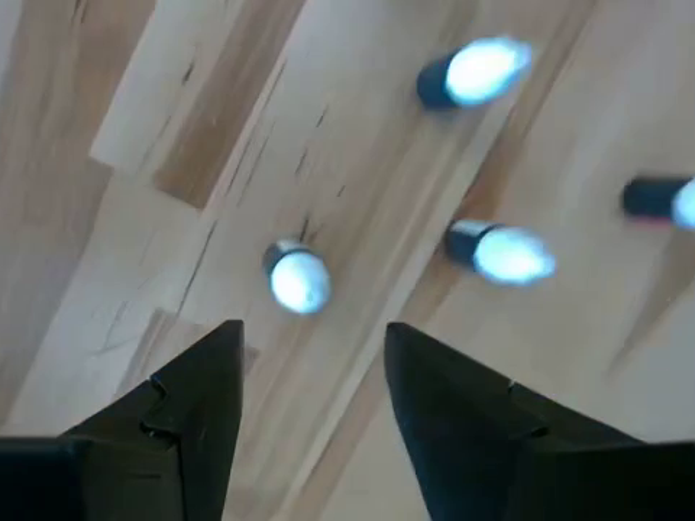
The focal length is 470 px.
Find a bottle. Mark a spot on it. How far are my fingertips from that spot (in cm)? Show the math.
Where the fingertips would meet: pixel (323, 346), depth ≈ 11.0 cm
Bottle: pixel (294, 267), depth ≈ 14.6 cm
Forward = object depth - fingertip depth = 14.6 - 11.0 = 3.6 cm
Right of the fingertips ≈ -0.5 cm
Down from the fingertips ≈ -1.8 cm
Total distance = sqrt(forward^2 + right^2 + down^2) = sqrt(3.6^2 + (-0.5)^2 + (-1.8)^2) = 4.1 cm
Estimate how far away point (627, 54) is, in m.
0.18
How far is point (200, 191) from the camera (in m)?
0.17
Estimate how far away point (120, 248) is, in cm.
17.0
